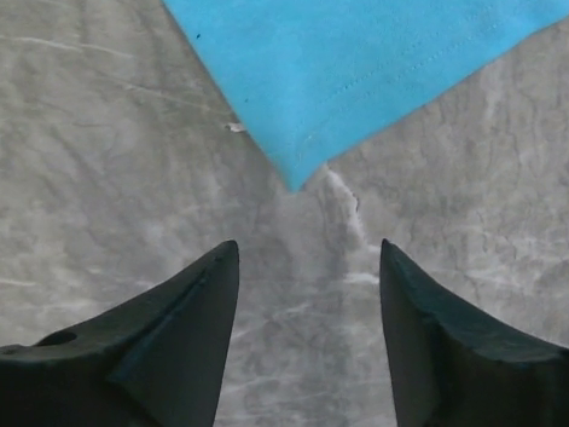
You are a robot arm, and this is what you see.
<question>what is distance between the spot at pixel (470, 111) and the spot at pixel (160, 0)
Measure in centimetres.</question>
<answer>11.6 centimetres.</answer>
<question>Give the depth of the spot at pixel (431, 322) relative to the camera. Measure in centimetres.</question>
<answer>8.3 centimetres.</answer>
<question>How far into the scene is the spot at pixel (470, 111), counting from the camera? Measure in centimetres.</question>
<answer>17.5 centimetres.</answer>
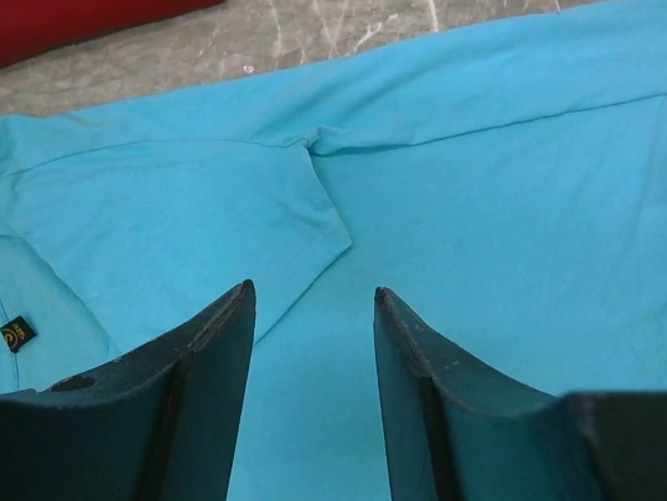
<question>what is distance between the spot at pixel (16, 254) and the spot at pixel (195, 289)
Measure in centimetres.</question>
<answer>11.5 centimetres.</answer>
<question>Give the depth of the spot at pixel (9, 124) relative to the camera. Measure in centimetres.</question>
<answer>31.6 centimetres.</answer>
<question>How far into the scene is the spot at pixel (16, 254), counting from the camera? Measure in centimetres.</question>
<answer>30.9 centimetres.</answer>
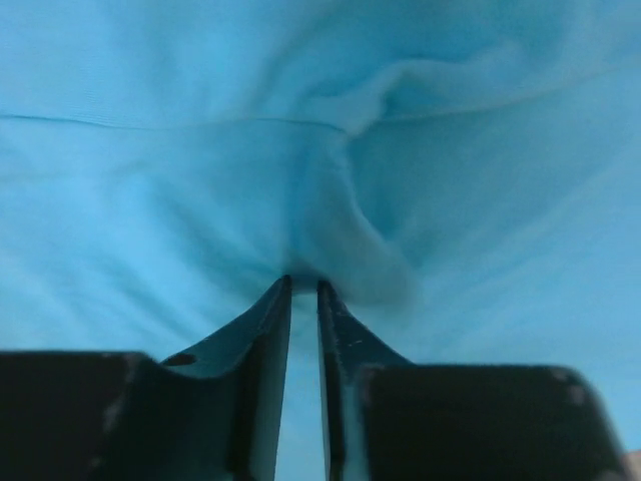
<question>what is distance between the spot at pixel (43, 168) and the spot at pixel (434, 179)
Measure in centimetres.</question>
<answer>12.1 centimetres.</answer>
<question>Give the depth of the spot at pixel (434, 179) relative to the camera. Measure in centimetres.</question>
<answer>13.0 centimetres.</answer>
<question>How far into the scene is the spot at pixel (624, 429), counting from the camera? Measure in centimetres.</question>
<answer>24.6 centimetres.</answer>
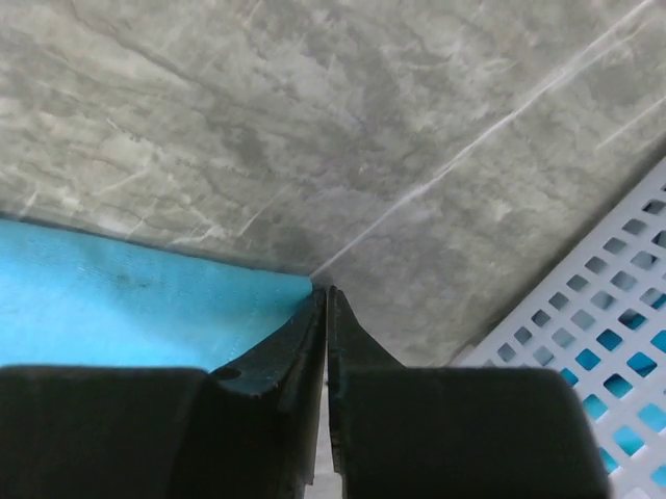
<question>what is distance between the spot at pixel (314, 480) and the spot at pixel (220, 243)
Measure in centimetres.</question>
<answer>7.2 centimetres.</answer>
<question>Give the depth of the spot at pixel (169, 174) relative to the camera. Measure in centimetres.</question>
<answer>10.9 centimetres.</answer>
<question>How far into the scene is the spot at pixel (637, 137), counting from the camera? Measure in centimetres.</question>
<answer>17.0 centimetres.</answer>
